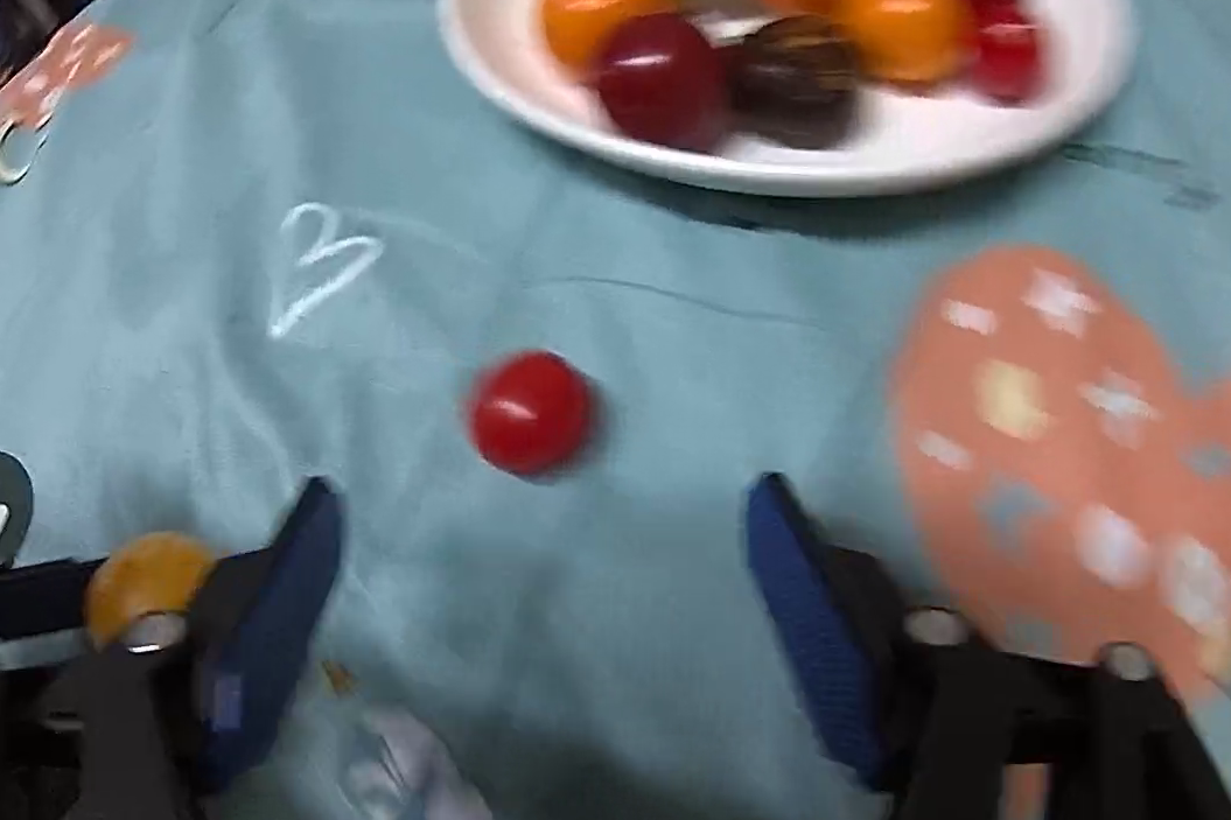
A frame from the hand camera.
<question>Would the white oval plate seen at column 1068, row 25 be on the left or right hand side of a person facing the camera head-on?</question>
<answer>left</answer>
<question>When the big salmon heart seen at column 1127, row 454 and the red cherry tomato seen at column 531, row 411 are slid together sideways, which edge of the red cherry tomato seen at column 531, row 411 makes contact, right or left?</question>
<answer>right</answer>
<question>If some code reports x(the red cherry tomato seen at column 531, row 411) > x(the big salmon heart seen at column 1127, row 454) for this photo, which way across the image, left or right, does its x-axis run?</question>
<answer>left</answer>
